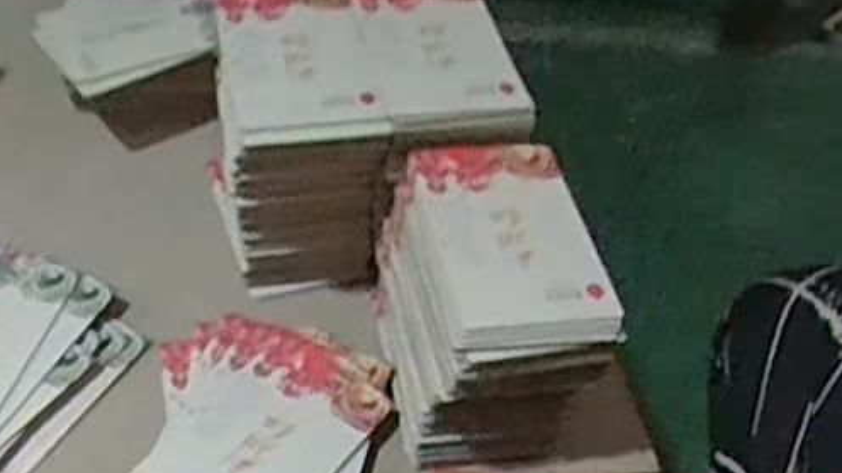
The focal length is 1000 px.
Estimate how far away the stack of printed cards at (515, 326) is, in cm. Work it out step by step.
Endpoints: (499, 145), (499, 465)
Real span ≈ 18.9 cm
Span in the image = 465 − 145 = 320 px
Depth = focal length × real span ÷ span in the image = 1000 × 18.9 ÷ 320 = 59.1 cm
